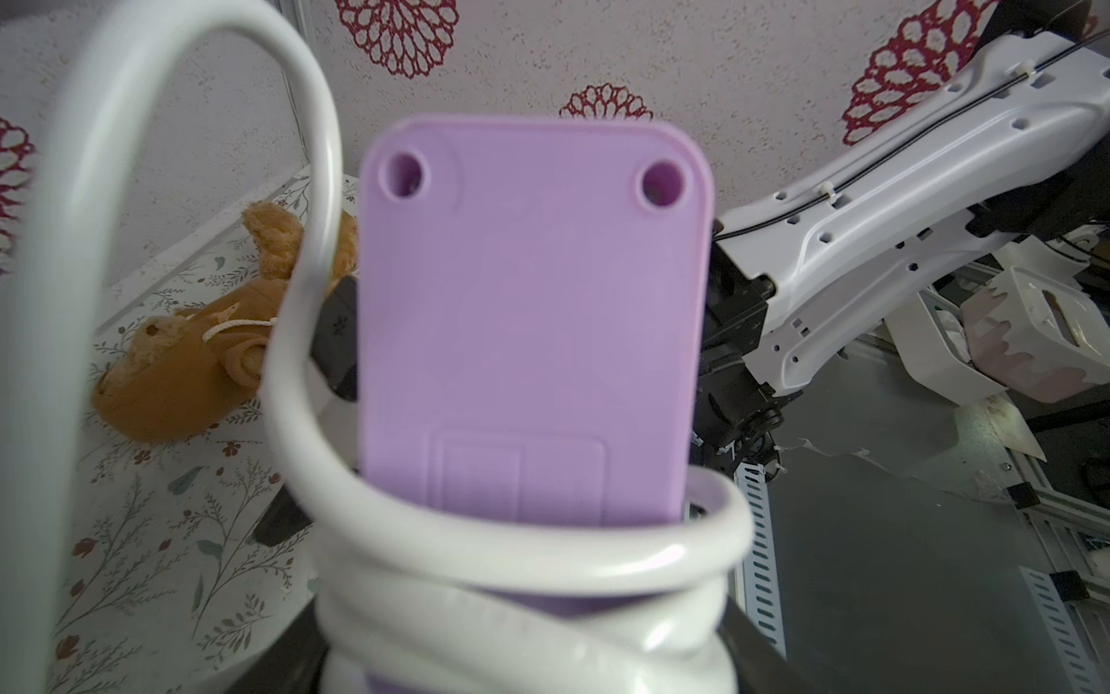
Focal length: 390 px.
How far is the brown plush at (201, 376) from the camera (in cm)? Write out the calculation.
Actual span ≈ 10.7 cm
Edges: (178, 313), (218, 420)
Span in pixels = √((218 − 178)² + (420 − 313)²) = 114 px
Distance = focal length × actual span / span in pixels = 390 × 10.7 / 114 = 36.6 cm
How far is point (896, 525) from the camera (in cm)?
48.9
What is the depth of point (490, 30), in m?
0.56
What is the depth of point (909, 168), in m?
0.20
